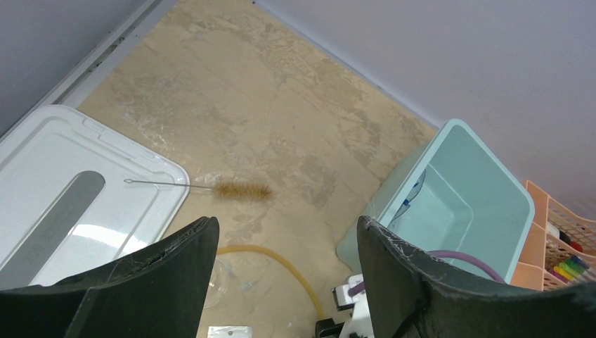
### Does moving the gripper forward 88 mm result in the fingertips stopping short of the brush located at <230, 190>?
yep

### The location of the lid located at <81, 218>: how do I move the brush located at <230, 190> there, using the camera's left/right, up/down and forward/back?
left: 162 mm, down: 29 mm, back: 93 mm

